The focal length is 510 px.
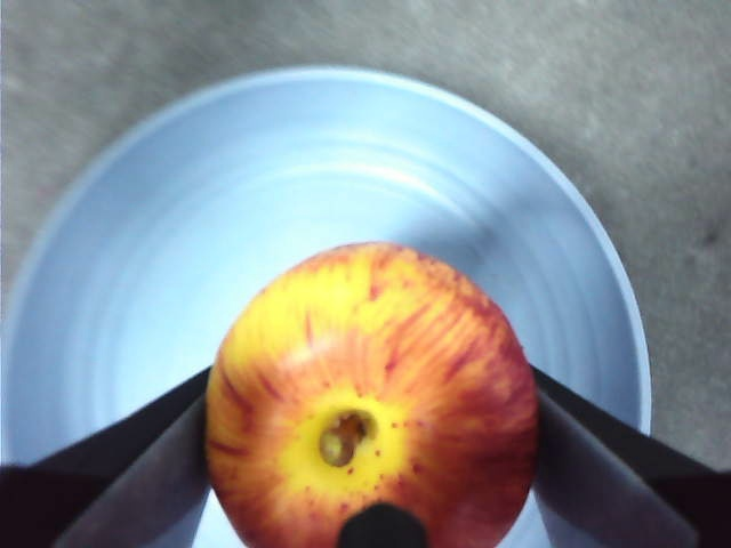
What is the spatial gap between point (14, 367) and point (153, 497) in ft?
0.37

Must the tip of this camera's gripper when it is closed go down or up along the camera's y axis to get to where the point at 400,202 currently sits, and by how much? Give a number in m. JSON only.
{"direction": "up", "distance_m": 0.051}

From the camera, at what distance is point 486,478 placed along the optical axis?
90 mm

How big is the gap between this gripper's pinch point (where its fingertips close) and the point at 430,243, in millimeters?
65

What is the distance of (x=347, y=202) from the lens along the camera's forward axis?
18.9cm

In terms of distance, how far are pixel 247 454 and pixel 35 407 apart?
0.12 m

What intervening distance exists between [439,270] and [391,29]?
5.30 inches

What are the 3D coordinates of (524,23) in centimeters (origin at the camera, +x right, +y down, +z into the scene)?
(5.5, -9.2, 19.1)

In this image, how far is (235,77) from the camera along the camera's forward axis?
0.20m

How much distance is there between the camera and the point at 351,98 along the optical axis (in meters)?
0.18

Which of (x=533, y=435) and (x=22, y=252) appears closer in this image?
(x=533, y=435)

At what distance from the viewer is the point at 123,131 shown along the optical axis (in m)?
0.20

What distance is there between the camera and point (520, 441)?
9.4 centimetres

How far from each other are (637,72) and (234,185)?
151 millimetres

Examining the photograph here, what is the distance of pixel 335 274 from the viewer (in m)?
0.09

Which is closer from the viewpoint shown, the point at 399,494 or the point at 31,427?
the point at 399,494

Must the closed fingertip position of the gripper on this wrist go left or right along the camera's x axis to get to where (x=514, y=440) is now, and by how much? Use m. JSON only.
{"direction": "right", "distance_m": 0.025}

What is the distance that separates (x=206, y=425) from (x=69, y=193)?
143 mm

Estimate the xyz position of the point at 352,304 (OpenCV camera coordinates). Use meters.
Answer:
(-0.004, 0.006, 0.090)

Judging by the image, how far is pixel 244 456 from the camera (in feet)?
0.30

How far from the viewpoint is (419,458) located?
8.8cm

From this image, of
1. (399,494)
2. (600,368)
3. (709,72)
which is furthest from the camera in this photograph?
(709,72)

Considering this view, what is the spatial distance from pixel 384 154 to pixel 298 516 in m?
0.13

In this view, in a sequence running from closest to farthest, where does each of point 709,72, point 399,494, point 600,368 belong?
point 399,494, point 600,368, point 709,72

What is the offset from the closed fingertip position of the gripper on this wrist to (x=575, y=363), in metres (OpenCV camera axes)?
(0.065, 0.003, 0.032)

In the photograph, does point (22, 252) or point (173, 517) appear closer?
point (173, 517)

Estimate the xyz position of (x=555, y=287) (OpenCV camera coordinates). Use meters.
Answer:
(0.060, 0.005, 0.172)
